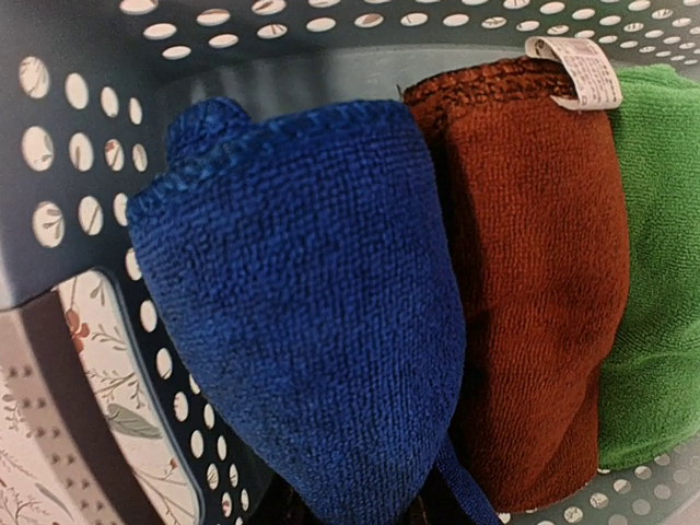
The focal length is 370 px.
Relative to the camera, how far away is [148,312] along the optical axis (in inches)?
5.08

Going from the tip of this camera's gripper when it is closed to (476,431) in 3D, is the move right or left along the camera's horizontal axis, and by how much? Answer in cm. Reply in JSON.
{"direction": "right", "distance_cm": 3.1}

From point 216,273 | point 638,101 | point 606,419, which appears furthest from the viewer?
point 606,419

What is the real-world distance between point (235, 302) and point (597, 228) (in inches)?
2.90

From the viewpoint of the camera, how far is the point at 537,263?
0.074 metres

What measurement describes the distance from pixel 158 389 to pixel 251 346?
0.370 ft

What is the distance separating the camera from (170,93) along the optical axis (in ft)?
0.387

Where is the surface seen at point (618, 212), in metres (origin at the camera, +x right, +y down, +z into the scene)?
(0.062, -0.011, 0.070)

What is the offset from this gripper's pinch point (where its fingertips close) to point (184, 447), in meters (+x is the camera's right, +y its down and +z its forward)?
(-0.076, 0.031, 0.046)

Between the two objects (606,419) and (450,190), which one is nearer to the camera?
(450,190)

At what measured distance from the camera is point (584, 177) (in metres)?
0.067

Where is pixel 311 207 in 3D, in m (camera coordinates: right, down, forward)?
(-0.005, -0.007, 0.050)

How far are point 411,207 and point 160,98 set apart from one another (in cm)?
11.3

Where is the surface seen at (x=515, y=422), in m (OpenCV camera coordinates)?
(0.042, 0.042, 0.083)

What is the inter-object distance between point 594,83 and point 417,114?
0.041m

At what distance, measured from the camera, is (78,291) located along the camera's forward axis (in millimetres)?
124

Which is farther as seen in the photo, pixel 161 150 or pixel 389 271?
pixel 161 150

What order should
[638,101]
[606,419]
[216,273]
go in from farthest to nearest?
[606,419] > [638,101] > [216,273]

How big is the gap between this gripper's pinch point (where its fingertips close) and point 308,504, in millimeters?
36

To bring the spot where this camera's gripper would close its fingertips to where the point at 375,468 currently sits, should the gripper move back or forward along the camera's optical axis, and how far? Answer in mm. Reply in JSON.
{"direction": "back", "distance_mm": 36}

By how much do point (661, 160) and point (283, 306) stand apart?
100 mm

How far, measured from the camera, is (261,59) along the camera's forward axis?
120mm

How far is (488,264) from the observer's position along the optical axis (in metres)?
0.076

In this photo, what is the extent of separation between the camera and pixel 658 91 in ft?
0.223

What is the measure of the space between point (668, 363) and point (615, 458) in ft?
0.170

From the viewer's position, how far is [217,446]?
0.146 m

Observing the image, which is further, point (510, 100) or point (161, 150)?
point (161, 150)
